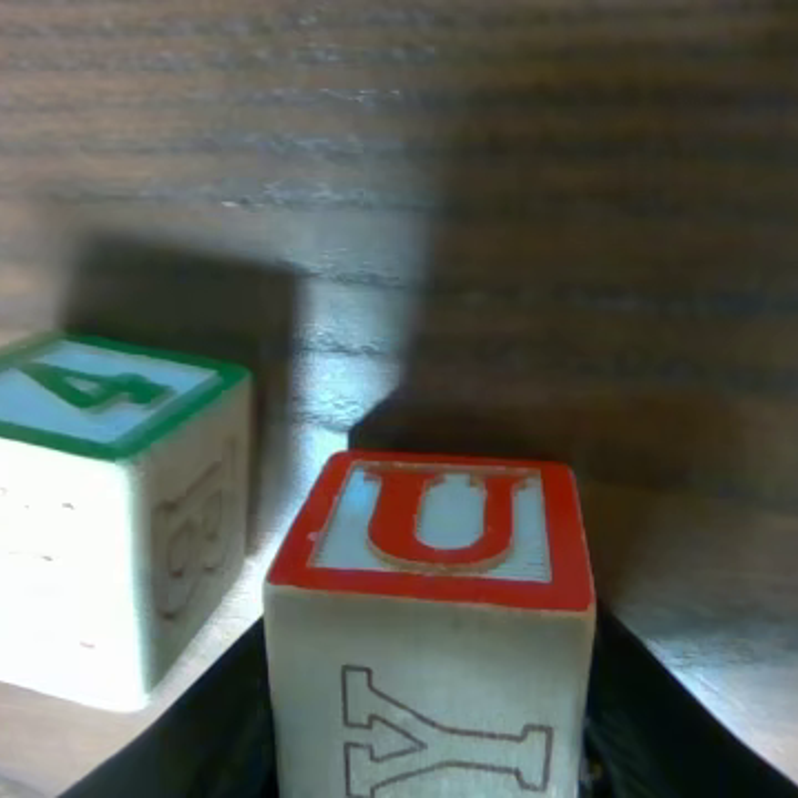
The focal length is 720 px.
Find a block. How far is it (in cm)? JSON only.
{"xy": [58, 453], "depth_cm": 7.1}
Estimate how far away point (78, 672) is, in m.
0.08
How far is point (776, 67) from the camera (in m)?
0.07
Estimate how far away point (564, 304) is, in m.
0.08
